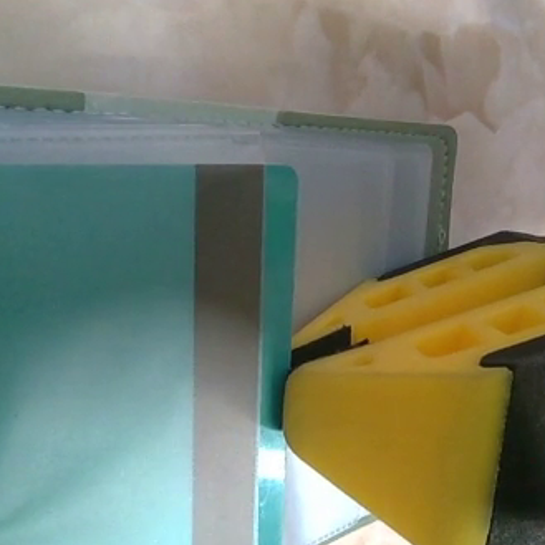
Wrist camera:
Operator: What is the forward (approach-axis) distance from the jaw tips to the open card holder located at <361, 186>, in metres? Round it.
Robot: 0.08m
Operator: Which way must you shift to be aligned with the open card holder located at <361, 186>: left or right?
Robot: Right
